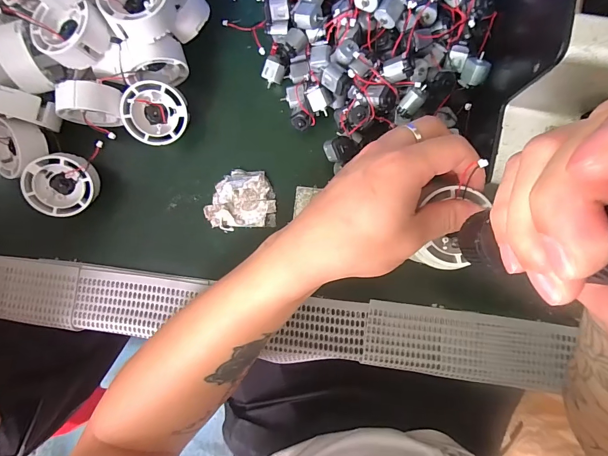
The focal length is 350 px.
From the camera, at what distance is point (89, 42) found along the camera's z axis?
0.932ft

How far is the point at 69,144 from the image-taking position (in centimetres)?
35.6

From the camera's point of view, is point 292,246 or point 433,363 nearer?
point 292,246

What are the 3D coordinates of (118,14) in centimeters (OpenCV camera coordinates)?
(-14.2, -16.5, 27.2)

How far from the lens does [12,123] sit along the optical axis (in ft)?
1.022

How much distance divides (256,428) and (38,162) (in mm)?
359

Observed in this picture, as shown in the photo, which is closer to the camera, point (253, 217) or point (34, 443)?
point (253, 217)

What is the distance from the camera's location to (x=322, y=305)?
1.083ft

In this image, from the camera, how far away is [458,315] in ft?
1.044

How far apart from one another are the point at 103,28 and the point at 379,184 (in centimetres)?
26.2

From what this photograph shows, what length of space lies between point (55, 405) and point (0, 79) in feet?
1.510

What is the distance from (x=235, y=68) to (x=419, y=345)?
0.315 metres

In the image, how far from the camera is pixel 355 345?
0.324 m

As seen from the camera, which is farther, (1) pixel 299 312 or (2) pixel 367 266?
(1) pixel 299 312

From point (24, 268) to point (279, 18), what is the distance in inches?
13.43

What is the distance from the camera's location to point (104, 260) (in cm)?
35.8

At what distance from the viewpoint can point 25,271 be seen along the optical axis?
354 millimetres

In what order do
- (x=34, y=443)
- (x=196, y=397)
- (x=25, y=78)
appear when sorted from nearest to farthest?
(x=196, y=397)
(x=25, y=78)
(x=34, y=443)

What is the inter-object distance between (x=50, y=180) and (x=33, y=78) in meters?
0.086

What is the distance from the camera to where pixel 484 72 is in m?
0.272

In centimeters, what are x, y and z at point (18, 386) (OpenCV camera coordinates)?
(-36.3, 20.2, 46.6)

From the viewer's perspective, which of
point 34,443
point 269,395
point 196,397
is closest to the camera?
point 196,397

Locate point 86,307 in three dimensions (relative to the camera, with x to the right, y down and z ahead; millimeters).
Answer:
(-210, 77, 351)
